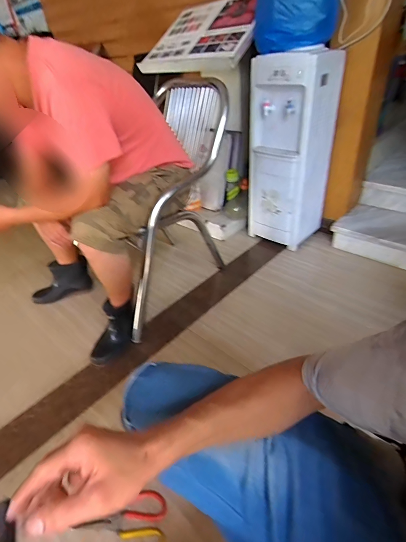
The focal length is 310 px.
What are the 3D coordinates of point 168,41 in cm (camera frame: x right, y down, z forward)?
(-16.1, -107.7, 144.8)

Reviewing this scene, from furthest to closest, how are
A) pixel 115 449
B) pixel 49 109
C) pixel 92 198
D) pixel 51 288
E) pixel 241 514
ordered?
pixel 51 288, pixel 92 198, pixel 49 109, pixel 241 514, pixel 115 449

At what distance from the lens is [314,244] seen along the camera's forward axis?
5.160 ft

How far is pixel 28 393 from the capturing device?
1.012m

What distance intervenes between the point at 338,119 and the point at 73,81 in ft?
3.412

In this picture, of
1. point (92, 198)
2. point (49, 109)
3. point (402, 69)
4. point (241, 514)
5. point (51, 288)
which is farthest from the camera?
point (402, 69)

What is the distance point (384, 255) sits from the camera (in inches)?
52.87

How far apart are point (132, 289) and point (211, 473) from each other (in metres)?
0.723

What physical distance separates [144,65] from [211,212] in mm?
789

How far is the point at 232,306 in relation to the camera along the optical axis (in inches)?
50.09

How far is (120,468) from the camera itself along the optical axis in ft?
1.034

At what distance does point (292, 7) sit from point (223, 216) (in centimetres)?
88.7

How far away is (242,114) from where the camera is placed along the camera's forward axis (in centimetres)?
151.3

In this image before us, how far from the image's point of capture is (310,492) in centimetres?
40.5

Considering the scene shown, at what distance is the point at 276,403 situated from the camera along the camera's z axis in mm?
402

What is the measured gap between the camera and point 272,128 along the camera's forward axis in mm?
1321

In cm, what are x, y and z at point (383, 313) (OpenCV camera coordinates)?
(66.5, 15.5, 117.4)

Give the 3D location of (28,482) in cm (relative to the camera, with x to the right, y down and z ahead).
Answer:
(-16.3, 19.6, 29.3)

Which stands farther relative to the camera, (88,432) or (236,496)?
(236,496)

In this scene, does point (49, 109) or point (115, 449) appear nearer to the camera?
point (115, 449)

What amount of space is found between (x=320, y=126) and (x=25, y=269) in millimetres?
1550

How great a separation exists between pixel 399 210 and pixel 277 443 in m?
1.423
